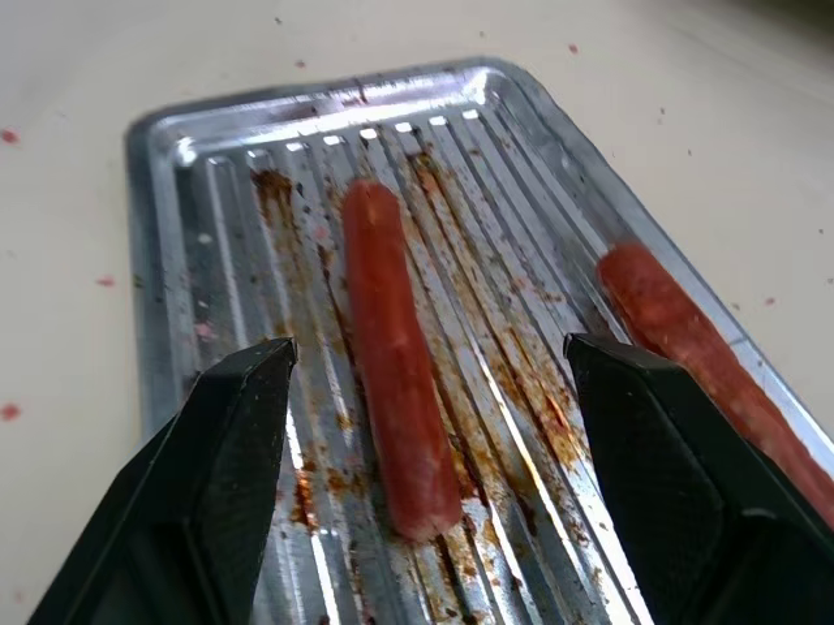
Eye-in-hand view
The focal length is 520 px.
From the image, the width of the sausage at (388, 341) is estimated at 1.7 cm.
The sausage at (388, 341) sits 12.0 cm from the camera.
